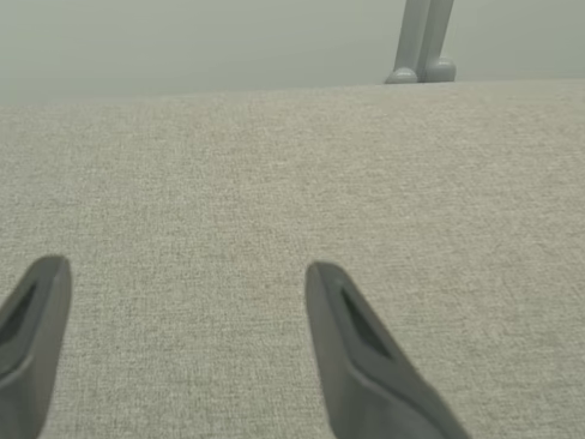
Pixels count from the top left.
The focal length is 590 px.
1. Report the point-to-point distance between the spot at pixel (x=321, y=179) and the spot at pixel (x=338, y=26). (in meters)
0.449 meters
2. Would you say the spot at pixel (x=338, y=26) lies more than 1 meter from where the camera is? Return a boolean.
False
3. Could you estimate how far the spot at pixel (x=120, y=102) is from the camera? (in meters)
0.391 meters
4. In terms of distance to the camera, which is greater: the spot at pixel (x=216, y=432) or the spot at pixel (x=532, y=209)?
The spot at pixel (x=532, y=209)
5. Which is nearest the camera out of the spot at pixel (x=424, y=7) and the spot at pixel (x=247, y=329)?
The spot at pixel (x=247, y=329)
